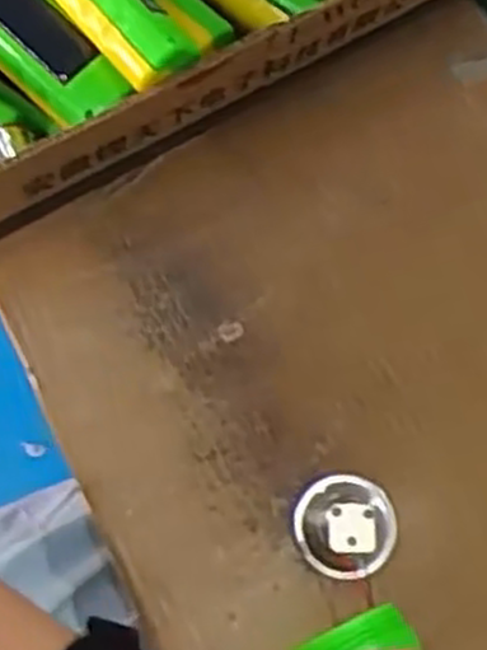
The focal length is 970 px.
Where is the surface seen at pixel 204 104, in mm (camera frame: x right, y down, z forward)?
(-21, -118, 514)

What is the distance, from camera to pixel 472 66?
578 millimetres

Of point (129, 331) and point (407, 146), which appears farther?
point (407, 146)

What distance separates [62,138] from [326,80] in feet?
0.583

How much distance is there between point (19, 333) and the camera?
19.38 inches

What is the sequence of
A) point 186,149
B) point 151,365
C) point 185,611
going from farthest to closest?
point 186,149
point 151,365
point 185,611

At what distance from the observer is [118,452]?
1.531 ft

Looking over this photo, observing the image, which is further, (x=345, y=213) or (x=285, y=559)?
(x=345, y=213)

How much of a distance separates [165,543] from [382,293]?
169 mm

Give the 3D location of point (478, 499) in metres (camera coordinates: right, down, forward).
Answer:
(0.111, 0.081, 0.473)

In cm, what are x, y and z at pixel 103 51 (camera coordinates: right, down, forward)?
(-7.0, -13.7, 47.6)

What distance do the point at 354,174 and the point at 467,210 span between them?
0.065 m

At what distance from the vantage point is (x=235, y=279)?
0.508 m

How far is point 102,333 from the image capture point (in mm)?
493

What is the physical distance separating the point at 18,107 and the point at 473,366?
0.886ft

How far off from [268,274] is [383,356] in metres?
0.072

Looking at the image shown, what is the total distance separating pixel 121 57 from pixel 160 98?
0.028 meters

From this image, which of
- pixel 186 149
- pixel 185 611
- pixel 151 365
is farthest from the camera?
pixel 186 149

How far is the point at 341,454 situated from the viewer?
1.552ft

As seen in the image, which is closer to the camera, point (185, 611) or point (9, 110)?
point (185, 611)

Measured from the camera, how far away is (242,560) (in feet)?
1.447

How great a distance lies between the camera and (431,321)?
0.504 m

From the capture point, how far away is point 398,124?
0.551 m
